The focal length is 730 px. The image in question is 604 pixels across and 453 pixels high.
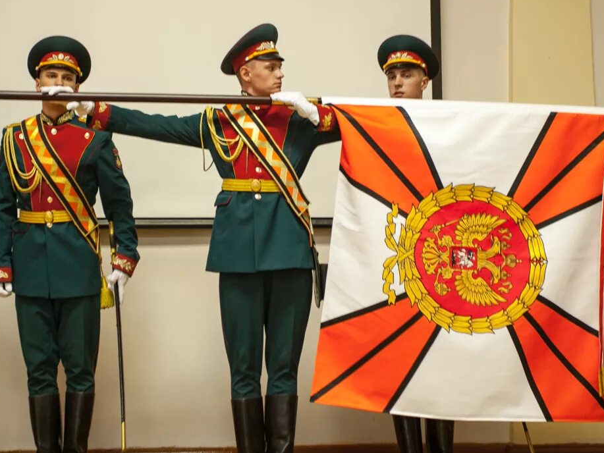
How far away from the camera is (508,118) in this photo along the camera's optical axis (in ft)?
8.18

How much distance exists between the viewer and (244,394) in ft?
7.83

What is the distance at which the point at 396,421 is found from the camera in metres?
2.57

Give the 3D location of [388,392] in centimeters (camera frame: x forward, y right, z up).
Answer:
(234, 28, -53)

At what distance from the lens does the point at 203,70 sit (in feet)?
10.7

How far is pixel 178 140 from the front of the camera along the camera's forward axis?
245 cm

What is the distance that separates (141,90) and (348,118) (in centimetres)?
118

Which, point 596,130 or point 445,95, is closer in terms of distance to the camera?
point 596,130

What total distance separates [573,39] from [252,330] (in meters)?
2.13

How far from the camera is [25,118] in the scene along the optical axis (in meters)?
3.17

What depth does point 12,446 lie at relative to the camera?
3.08m

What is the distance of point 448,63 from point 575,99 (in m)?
0.60

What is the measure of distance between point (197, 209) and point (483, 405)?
1.51 m

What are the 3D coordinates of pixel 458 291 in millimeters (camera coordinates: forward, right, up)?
(2406, 509, -212)

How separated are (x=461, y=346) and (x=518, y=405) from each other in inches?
10.3

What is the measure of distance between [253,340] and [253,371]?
0.11 metres

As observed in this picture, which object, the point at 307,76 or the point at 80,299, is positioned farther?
the point at 307,76

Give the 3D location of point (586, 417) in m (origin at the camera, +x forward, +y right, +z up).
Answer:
(2.38, 0.91, -0.61)

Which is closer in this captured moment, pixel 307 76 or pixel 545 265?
pixel 545 265

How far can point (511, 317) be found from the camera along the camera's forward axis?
2.40 meters

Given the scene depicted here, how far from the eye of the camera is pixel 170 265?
322cm
